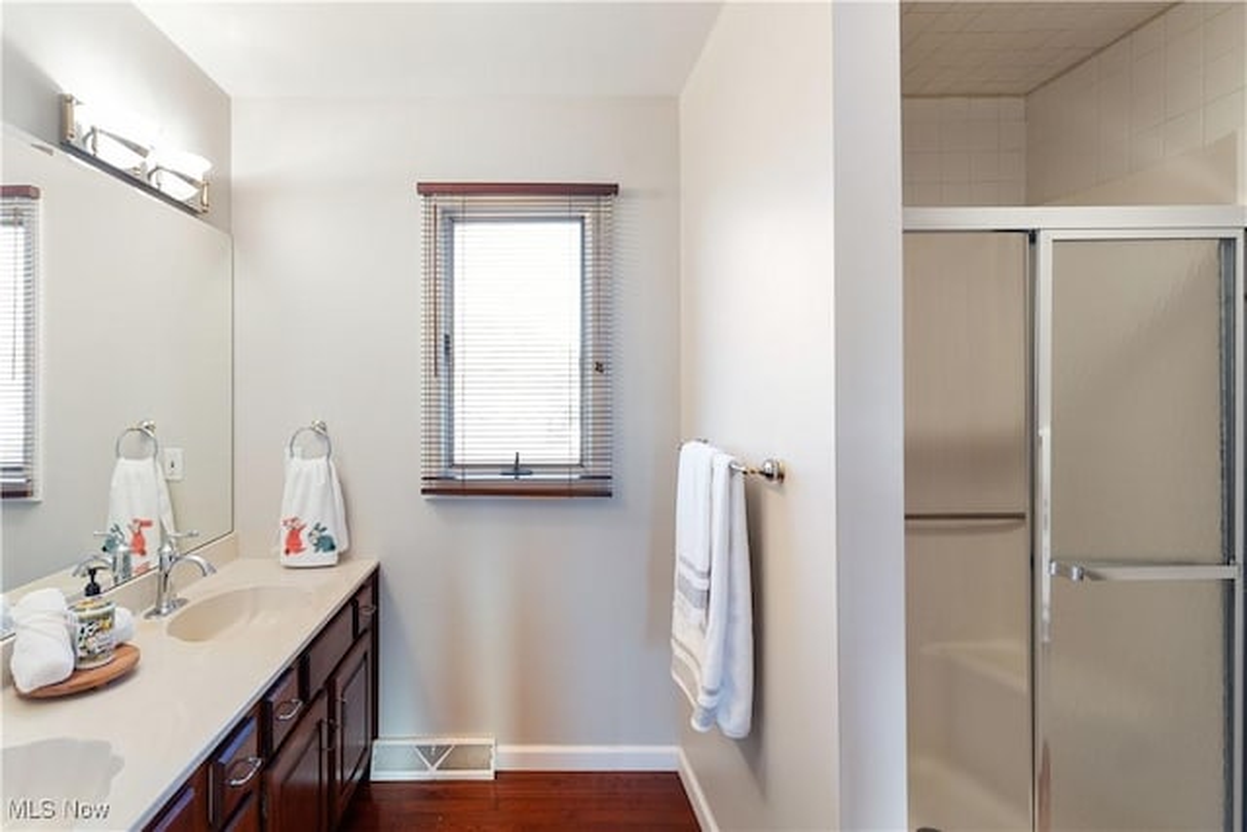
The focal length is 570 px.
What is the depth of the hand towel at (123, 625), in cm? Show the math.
Endpoints: (124, 606), (123, 643)
Physical span ≈ 8.0 cm
Span in the image = √((124 − 123)² + (643 − 606)²) = 37 px
Depth = focal length × physical span / span in the image = 570 × 8.0 / 37 = 123.2 cm
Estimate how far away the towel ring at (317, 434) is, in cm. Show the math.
Endpoints: (287, 443), (332, 443)
Physical span ≈ 15.9 cm
Span in the image = 332 − 287 = 45 px
Depth = focal length × physical span / span in the image = 570 × 15.9 / 45 = 201.4 cm
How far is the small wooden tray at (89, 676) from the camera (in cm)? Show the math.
Endpoints: (27, 699), (136, 646)
Physical span ≈ 23.7 cm
Span in the image = √((136 − 27)² + (699 − 646)²) = 121 px
Depth = focal length × physical span / span in the image = 570 × 23.7 / 121 = 111.6 cm
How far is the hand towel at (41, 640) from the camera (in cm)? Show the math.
Endpoints: (33, 590), (45, 687)
Physical span ≈ 18.5 cm
Span in the image = √((45 − 33)² + (687 − 590)²) = 98 px
Depth = focal length × physical span / span in the image = 570 × 18.5 / 98 = 107.6 cm
